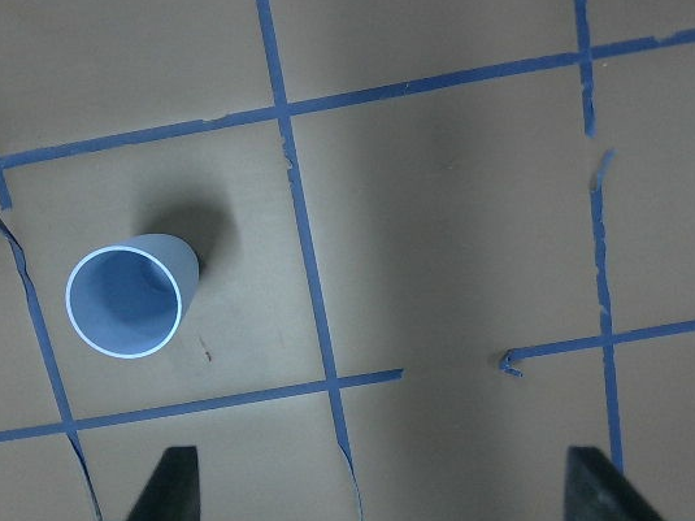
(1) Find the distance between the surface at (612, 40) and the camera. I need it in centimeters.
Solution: 46.5 cm.
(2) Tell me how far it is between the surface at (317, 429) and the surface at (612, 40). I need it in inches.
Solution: 15.8 in.
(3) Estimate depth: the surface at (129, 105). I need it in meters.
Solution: 0.469 m.
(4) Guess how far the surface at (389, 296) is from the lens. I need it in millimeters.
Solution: 511 mm.
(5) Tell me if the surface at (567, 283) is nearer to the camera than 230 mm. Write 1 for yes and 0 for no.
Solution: 0
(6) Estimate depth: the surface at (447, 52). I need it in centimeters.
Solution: 46.4 cm.
